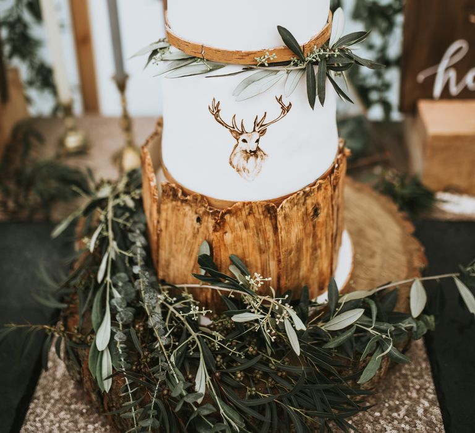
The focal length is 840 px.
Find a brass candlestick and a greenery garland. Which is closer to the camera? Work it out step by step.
Brass candlestick: at (129, 147), depth ≈ 157.8 cm
Greenery garland: at (276, 73), depth ≈ 94.7 cm
Comparison: 94.7 < 157.8
Answer: greenery garland
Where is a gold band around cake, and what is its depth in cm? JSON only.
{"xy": [244, 55], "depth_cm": 94.0}
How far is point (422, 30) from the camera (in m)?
1.499
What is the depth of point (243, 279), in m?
1.018
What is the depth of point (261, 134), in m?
0.980
